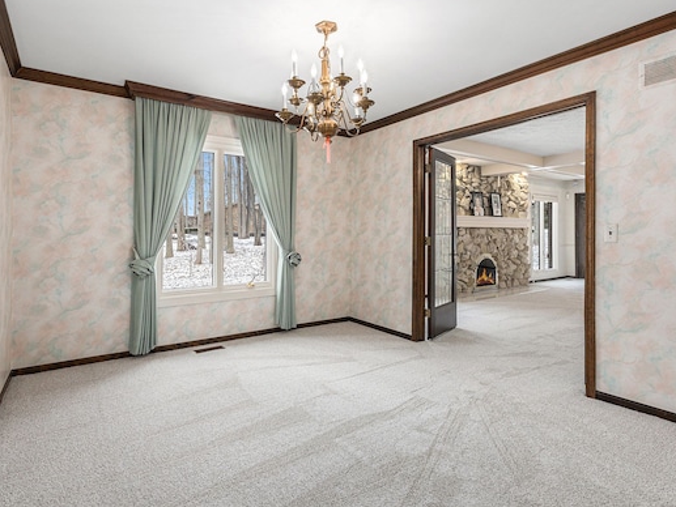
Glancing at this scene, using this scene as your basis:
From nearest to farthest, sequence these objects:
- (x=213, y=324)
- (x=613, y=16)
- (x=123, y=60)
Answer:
(x=613, y=16) < (x=123, y=60) < (x=213, y=324)

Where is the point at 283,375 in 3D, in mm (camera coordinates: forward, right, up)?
(3369, -465, -1018)

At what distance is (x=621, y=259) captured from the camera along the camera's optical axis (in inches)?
112

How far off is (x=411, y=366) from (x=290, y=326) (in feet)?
5.46

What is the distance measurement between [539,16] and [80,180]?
3.81 metres

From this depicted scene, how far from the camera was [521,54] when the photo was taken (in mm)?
3105

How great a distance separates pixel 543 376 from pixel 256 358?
2485 mm

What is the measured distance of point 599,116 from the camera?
2929 millimetres

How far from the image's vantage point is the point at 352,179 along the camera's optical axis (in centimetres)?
528

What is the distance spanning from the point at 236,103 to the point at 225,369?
2.70 m

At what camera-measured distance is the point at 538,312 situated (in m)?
6.15

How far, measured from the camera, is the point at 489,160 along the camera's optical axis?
7.13 m

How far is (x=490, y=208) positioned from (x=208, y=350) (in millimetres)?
6758

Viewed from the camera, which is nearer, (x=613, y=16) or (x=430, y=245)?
(x=613, y=16)

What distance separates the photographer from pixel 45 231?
336cm

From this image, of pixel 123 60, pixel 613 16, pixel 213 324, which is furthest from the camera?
pixel 213 324

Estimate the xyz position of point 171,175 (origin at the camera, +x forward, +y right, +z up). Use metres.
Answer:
(3.88, -1.64, 0.77)

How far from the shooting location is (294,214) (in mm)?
4781

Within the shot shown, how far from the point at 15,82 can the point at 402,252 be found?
13.0 feet

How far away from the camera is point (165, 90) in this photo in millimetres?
3741

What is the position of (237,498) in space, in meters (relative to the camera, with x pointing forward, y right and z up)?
(1.83, -0.46, -1.11)

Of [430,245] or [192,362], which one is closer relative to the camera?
[192,362]

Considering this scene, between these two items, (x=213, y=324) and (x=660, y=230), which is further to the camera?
(x=213, y=324)
